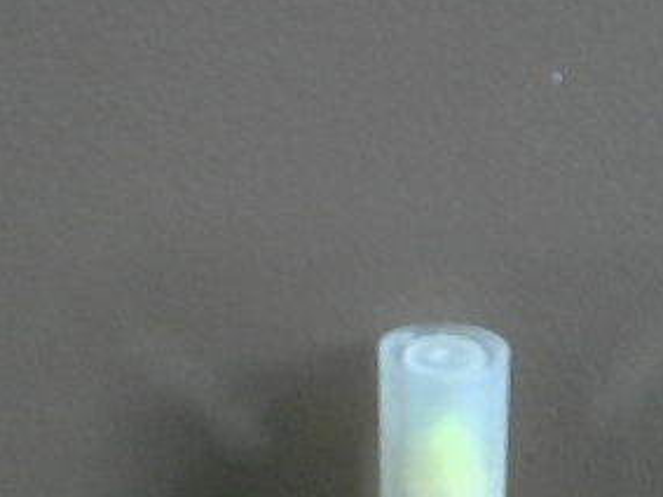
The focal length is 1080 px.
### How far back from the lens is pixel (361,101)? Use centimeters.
about 13.0 cm

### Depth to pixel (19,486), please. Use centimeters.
about 14.5 cm

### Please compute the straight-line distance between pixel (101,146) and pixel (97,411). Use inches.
about 1.4 in

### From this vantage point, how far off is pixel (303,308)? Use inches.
about 5.5 in

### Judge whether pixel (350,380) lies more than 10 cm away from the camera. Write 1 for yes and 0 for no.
1

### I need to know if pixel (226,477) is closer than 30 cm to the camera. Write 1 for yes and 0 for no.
1

